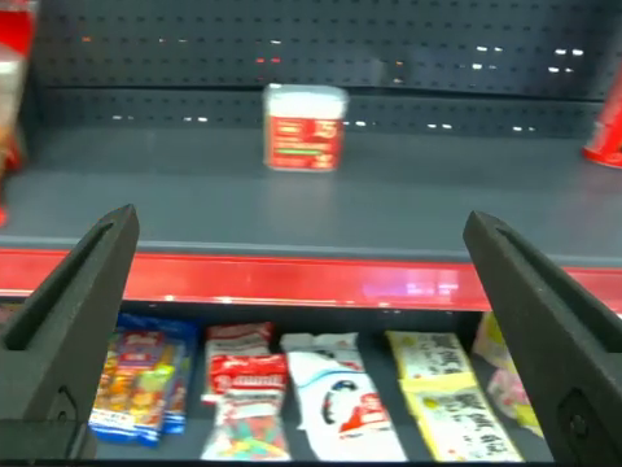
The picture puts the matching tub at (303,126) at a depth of 46.8 cm.
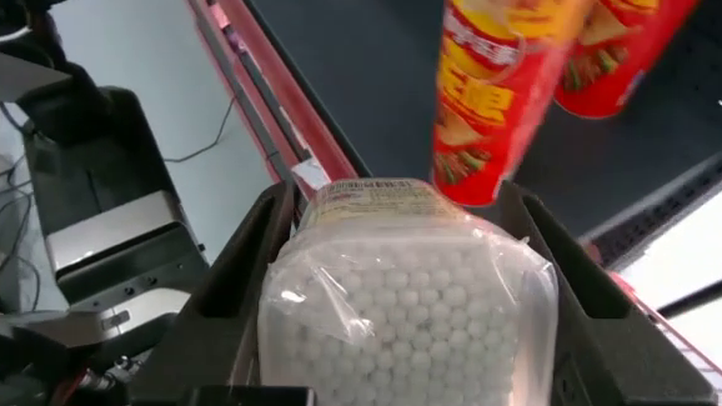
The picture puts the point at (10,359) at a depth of 27.3 cm.
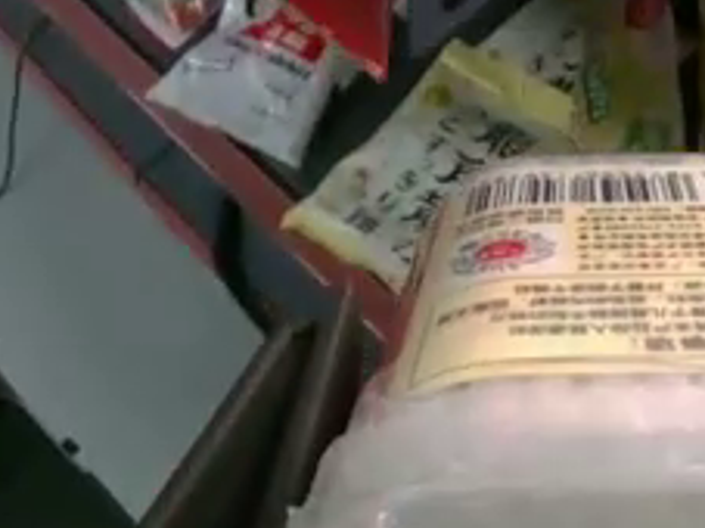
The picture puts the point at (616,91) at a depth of 52.1 cm.
